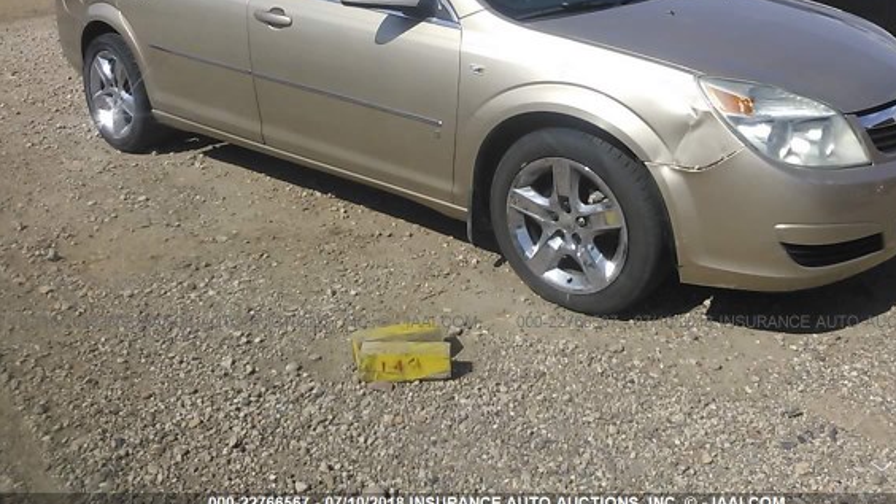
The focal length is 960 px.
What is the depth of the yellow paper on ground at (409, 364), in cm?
322.5
